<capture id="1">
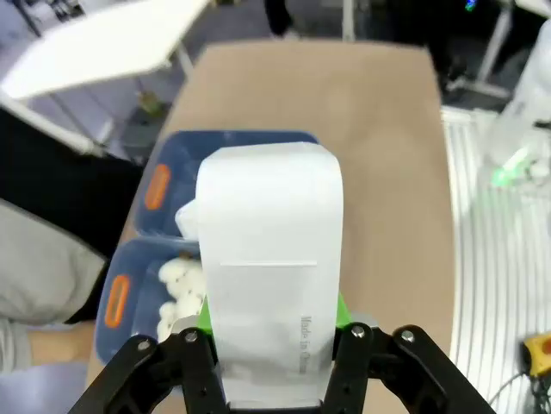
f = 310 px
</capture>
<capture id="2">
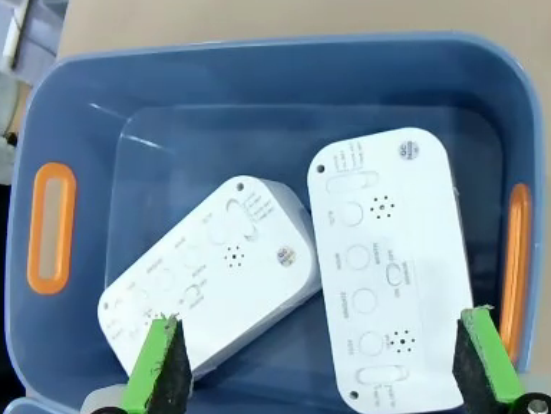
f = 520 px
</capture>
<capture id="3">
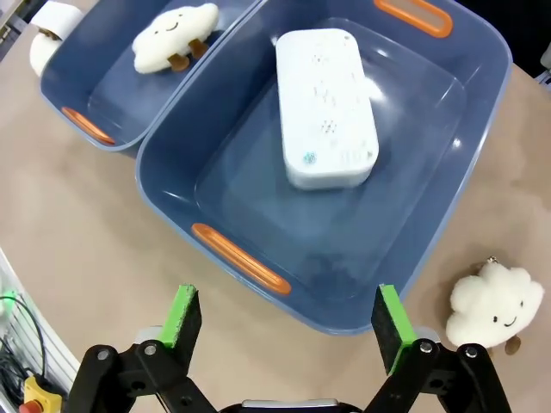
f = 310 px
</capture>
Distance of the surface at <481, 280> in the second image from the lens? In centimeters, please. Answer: 27.1 centimetres.
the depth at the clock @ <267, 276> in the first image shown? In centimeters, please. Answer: 10.3 centimetres.
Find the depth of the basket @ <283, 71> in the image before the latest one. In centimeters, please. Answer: 26.2 centimetres.
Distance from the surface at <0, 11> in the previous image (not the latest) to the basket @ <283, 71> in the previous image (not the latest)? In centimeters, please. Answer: 177.7 centimetres.
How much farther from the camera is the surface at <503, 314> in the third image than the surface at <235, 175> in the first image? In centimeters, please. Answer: 9.8 centimetres.
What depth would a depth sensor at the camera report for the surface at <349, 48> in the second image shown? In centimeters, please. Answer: 22.2 centimetres.
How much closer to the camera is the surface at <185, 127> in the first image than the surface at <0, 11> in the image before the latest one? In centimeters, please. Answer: 94.4 centimetres.
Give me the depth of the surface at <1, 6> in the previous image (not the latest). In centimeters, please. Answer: 159.3 centimetres.
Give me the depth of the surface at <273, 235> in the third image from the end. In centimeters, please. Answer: 9.9 centimetres.
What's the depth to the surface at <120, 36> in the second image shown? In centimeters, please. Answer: 38.5 centimetres.
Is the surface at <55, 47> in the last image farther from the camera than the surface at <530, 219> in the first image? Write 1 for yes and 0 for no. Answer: 0
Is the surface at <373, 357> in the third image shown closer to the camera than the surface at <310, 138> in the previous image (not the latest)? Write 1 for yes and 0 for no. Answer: 1
